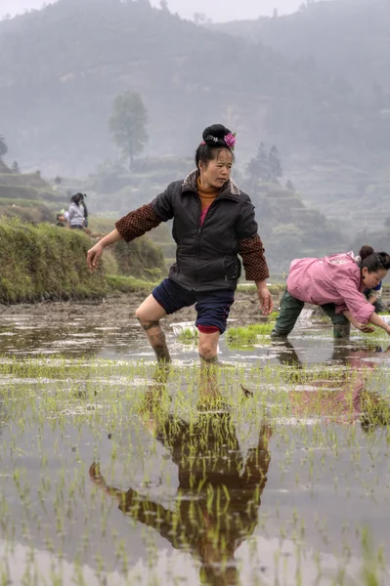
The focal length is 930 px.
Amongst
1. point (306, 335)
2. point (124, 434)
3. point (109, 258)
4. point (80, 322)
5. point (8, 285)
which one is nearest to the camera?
point (124, 434)

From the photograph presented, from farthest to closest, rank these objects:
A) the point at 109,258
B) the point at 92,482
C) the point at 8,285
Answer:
the point at 109,258 → the point at 8,285 → the point at 92,482

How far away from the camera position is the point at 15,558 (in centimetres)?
276

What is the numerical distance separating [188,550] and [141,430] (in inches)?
76.5

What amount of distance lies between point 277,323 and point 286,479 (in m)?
7.76

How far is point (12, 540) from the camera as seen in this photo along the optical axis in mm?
2918

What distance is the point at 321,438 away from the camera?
4504mm

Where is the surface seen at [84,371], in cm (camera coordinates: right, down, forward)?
(-87, 62, 734)

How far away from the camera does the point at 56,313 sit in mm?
16938

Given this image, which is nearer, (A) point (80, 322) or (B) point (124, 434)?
(B) point (124, 434)

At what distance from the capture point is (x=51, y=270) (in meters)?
20.6

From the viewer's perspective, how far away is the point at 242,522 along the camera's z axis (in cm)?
310

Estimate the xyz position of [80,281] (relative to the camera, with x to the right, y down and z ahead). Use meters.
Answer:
(-2.76, -0.27, 22.52)

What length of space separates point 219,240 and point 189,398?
1.62m

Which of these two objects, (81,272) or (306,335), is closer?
(306,335)

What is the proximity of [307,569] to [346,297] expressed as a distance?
7.41 metres

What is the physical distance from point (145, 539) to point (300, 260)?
862 cm

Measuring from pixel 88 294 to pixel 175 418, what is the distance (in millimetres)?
17576

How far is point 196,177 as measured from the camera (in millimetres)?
7145

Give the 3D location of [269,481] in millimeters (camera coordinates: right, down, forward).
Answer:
(293, 743, 3686)

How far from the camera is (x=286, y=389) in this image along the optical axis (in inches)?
250

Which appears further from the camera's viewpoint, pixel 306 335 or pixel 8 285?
pixel 8 285

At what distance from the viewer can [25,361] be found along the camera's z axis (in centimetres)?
802
